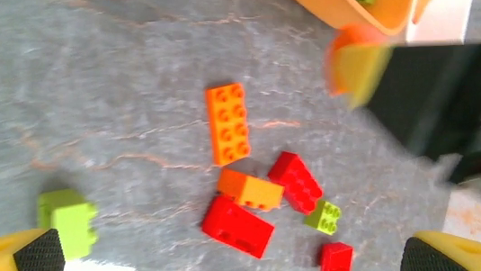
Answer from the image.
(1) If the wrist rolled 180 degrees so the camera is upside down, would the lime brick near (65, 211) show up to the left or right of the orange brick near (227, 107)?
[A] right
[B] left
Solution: A
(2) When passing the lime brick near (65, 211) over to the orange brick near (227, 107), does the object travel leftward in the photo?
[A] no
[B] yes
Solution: A
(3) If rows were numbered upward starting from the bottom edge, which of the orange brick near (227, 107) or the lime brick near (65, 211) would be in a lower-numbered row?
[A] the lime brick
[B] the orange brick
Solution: A
